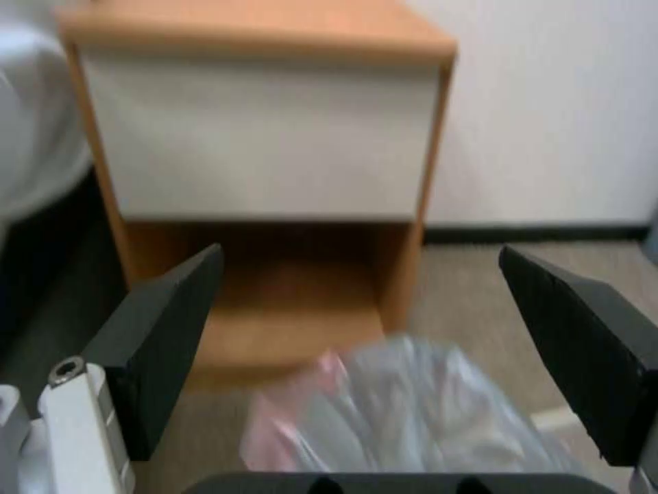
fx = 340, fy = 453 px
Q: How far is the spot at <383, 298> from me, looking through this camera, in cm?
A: 60.0 cm.
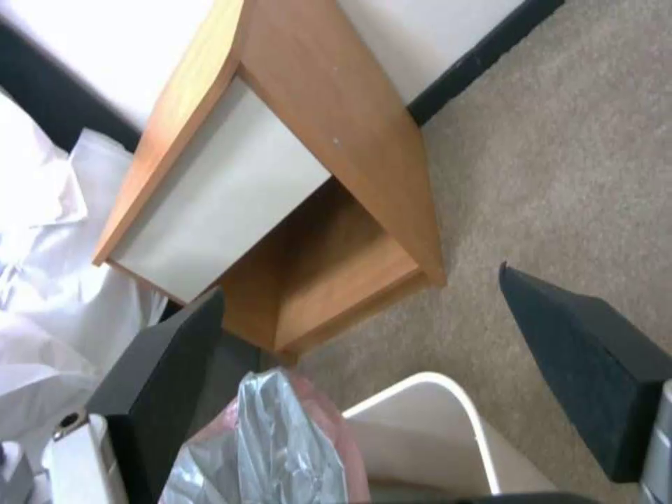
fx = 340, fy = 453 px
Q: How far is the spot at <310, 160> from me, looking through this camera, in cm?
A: 43.9 cm.
